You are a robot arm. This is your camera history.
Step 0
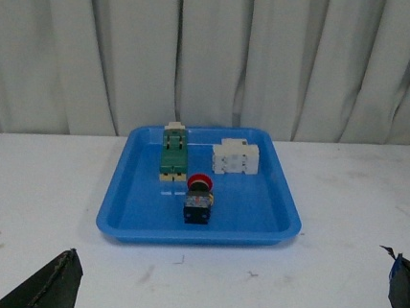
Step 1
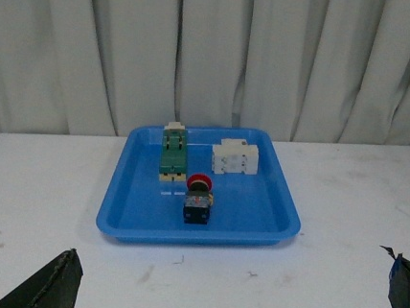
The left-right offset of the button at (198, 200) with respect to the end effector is 0.5 centimetres to the left.
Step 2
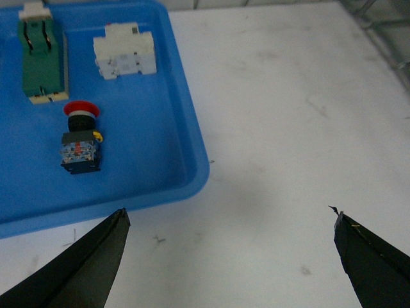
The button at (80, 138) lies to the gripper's left.
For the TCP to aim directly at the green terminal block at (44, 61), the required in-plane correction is 20.7 centimetres to the left and 1.6 centimetres up.
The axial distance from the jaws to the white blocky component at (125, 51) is 27.0 centimetres.
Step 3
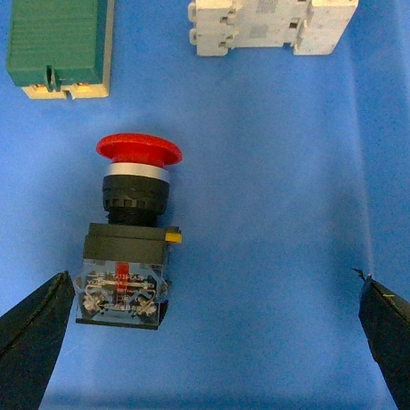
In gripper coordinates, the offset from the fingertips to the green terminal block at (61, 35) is 6.4 centimetres to the left, 5.4 centimetres up and 10.6 centimetres forward.
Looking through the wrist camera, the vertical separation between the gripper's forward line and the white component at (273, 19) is 6.0 centimetres up.
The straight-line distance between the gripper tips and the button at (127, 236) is 4.9 centimetres.
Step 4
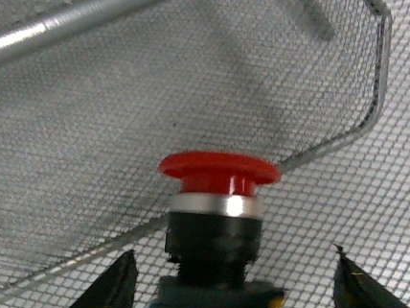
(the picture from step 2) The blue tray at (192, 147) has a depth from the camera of 27.9 centimetres.
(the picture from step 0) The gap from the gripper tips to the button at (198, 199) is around 42.2 centimetres.
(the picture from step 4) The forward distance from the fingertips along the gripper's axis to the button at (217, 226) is 1.2 centimetres.
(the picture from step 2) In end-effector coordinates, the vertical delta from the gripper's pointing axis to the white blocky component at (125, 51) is 2.5 centimetres up.
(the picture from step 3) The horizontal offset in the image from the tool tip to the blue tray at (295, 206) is 4.8 centimetres to the right.
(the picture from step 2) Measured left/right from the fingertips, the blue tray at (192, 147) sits 2.2 centimetres to the left.
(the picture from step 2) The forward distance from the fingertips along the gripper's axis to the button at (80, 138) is 16.6 centimetres.
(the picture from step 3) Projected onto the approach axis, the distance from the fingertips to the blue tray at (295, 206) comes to 7.2 centimetres.
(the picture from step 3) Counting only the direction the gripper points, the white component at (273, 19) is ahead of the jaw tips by 11.4 centimetres.
